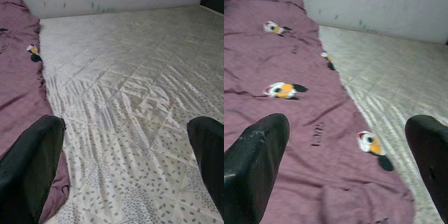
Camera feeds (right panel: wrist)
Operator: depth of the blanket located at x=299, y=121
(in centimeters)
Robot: about 52.0 centimeters
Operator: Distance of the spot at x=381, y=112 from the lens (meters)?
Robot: about 0.679 meters
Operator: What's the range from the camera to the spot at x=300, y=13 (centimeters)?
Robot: about 103.1 centimeters
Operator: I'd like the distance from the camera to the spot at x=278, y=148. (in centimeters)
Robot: about 8.8 centimeters
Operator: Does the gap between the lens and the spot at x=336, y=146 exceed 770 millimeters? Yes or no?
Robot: no
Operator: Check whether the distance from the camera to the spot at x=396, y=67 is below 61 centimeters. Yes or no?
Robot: no
